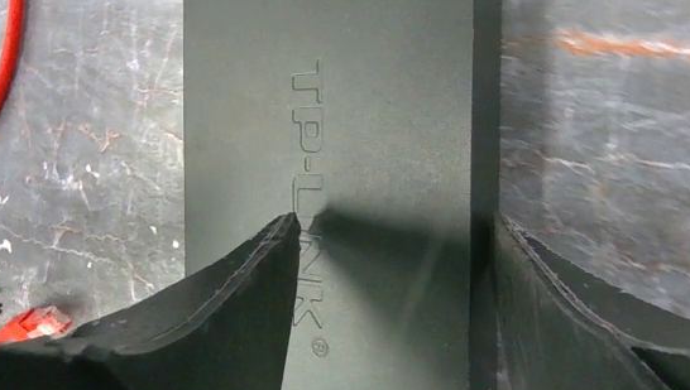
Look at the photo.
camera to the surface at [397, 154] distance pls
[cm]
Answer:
Somewhere near 14.1 centimetres.
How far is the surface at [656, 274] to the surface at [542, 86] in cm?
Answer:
My estimate is 5.8 centimetres.
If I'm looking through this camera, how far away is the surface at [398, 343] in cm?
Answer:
Somewhere near 14.6 centimetres.
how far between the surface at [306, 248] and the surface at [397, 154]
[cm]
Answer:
My estimate is 4.0 centimetres.
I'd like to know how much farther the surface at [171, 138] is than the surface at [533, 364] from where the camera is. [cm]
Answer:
Around 12.5 centimetres, I think.
